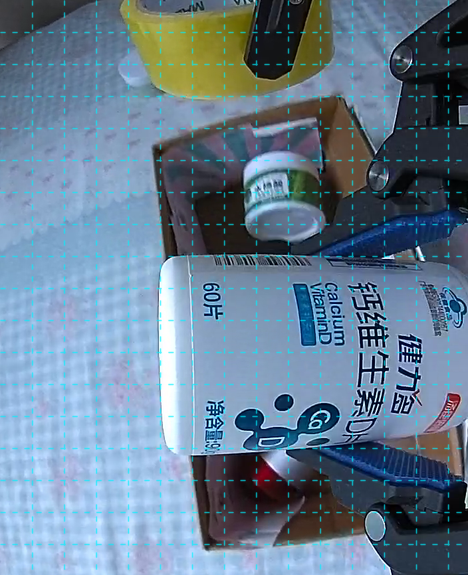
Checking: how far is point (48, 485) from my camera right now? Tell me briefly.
Roughly 35.1 cm.
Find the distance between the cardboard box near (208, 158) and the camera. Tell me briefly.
About 35.4 cm from the camera.
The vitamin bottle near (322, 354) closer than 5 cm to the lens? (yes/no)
no
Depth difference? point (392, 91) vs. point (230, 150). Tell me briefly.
Close to 6.3 cm.
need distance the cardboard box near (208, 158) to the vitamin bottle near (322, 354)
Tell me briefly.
Approximately 30.6 cm.
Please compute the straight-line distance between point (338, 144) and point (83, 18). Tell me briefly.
That's roughly 56.8 cm.
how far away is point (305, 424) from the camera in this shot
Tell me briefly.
8.1 cm from the camera.
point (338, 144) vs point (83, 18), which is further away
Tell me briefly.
Point (83, 18) sits farther back.
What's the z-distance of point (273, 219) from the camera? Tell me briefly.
33.7 cm, roughly.
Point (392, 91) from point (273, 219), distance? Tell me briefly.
Roughly 24.6 cm.
